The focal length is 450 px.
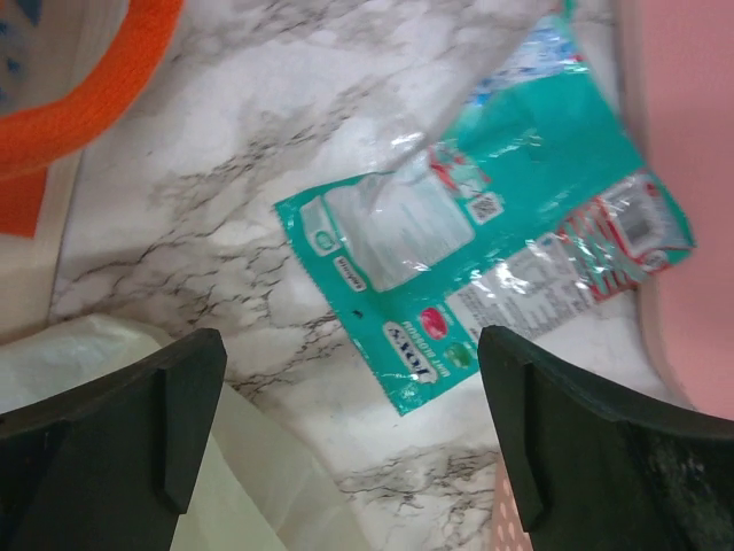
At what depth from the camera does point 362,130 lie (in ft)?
0.744

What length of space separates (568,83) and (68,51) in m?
0.221

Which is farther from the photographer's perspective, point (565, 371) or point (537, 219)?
point (537, 219)

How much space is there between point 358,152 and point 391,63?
1.80 inches

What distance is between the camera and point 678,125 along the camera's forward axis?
210 mm

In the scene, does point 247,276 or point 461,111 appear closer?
point 461,111

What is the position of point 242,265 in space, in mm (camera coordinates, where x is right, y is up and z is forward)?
(-67, 6, 236)

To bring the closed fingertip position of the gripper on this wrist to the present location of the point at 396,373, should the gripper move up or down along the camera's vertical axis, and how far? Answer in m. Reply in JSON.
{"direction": "down", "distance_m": 0.033}

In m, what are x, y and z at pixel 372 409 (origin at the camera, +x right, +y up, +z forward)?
(0.001, -0.075, 0.258)

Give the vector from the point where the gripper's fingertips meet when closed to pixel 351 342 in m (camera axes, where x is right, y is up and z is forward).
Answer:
(-0.004, -0.016, 0.100)

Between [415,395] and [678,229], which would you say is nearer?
[678,229]

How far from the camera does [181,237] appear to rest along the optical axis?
0.756ft

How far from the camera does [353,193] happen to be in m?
0.212

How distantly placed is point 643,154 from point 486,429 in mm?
170

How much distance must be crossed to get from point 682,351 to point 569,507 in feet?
0.642

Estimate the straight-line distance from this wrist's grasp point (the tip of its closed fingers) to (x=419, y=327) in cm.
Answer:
8.5

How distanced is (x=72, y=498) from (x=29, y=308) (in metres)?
0.198

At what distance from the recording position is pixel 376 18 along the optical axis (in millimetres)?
217

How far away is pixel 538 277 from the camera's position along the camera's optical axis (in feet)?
0.697

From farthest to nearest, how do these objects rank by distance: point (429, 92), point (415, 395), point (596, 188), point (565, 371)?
1. point (415, 395)
2. point (429, 92)
3. point (596, 188)
4. point (565, 371)

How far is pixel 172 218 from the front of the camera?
0.749 ft

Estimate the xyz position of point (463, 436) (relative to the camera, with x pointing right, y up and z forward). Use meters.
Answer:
(0.056, -0.094, 0.267)

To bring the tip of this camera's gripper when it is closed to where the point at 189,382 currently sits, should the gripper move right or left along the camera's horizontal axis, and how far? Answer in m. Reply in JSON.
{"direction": "left", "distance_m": 0.042}

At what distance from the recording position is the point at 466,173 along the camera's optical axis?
0.191 metres

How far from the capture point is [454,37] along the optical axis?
22.1cm

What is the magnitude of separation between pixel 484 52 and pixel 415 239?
0.104 meters

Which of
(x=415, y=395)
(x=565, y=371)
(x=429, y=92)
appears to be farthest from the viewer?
(x=415, y=395)
